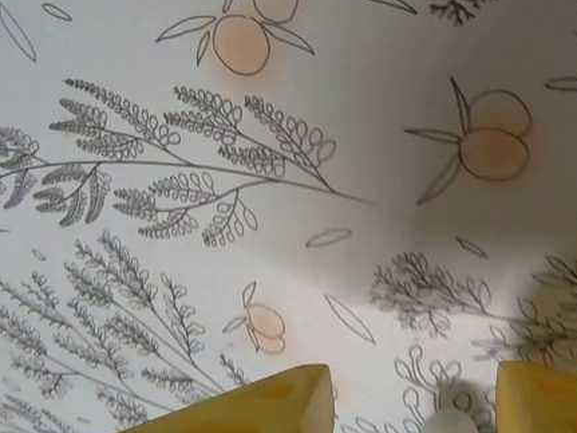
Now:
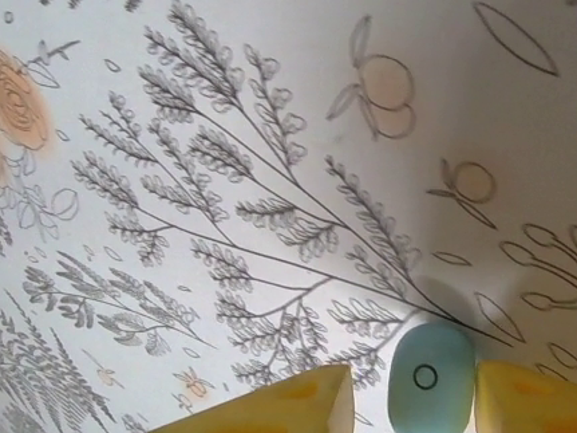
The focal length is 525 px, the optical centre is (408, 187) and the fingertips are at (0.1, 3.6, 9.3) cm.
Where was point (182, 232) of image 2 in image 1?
[88, 379]
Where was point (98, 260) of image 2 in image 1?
out of view
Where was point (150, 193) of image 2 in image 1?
[60, 347]
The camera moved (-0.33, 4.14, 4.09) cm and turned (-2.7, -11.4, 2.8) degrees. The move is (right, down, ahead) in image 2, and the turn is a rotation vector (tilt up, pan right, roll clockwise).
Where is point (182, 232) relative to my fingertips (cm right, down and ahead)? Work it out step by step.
Same point in image 1: (88, 379)
Lens distortion: small
With the camera's turn undone = (88, 379) rotated by (2.7, 11.4, -2.8) degrees = (229, 347)
Disparity in y = 347 − 232 = 115 px
Pixels from centre = 347 − 187 = 160 px
Depth = (focal length × move down − pixels from centre × move ahead) / disparity = (525 × 4.14 − 160 × 4.09) / 115 = (2173.5 − 654.4) / 115 = 1519.1 / 115 = 13.2 cm
Right of the camera = (x − centre x) × depth / focal length = (182 − 408) × 13.2 / 525 = -5.7 cm
Down from the camera = (y − centre y) × depth / focal length = (232 − 187) × 13.2 / 525 = 1.1 cm
Offset = (right, down, depth) − fingertips = (-5.7, 1.1, 13.2) − (0.1, 3.6, 9.3) = (-5.8, -2.5, 3.9) cm
Would the fingertips close on that exact spot? no
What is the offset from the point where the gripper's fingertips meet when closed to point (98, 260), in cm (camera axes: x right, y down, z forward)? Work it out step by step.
Same point in image 1: out of view, so can't triangulate
Estimated depth ≈ 15.9 cm
Right of the camera = (x − centre x) × depth / focal length = (98 − 408) × 15.9 / 525 = -9.4 cm
Down from the camera = (y − centre y) × depth / focal length = (260 − 187) × 15.9 / 525 = 2.2 cm
Offset = (right, down, depth) − fingertips = (-9.4, 2.2, 15.9) − (0.1, 3.6, 9.3) = (-9.5, -1.4, 6.6) cm
Would the fingertips close on that exact spot? no
